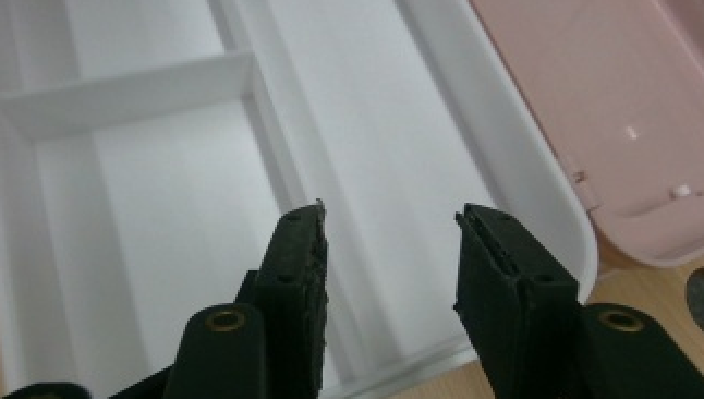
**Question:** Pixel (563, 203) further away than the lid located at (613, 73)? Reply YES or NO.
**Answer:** NO.

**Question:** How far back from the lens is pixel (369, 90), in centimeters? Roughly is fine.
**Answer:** 18

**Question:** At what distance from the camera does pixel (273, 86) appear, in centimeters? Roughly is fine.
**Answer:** 17

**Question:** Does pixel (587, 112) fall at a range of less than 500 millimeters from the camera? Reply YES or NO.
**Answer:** YES.

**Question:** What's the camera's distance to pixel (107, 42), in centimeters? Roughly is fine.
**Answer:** 17

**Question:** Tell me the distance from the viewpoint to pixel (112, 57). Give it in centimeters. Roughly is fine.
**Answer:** 17

